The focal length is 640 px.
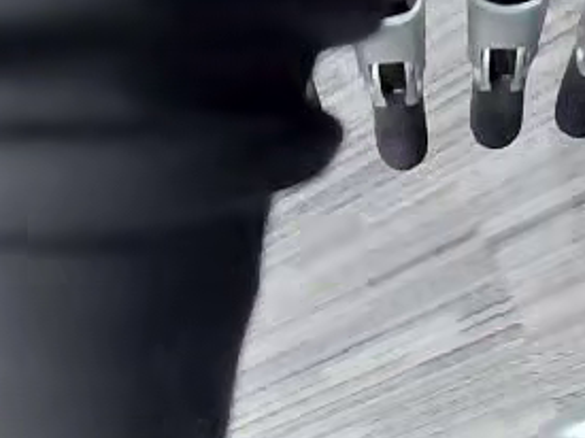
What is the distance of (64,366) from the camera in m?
0.076

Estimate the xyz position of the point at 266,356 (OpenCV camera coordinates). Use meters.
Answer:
(-0.026, 0.140, 0.661)

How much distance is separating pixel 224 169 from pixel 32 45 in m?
0.017

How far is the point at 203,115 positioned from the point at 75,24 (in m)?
0.012

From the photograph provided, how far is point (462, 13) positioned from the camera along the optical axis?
579 millimetres

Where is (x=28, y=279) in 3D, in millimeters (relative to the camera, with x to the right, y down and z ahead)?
(-24, 6, 67)

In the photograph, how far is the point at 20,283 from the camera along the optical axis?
0.222 feet

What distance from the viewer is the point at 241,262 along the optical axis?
0.081 meters

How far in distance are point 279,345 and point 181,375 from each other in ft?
1.909

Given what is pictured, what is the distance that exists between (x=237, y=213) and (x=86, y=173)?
1.5 centimetres

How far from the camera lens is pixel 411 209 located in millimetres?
587

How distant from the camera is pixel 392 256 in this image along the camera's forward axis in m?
0.593

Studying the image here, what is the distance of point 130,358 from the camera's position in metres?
0.077

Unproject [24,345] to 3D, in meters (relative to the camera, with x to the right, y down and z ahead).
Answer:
(-0.028, 0.014, 0.074)

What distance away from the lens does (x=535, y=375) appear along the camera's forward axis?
507 mm

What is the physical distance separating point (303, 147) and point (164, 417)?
0.133ft

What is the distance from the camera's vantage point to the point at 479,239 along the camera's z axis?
548mm
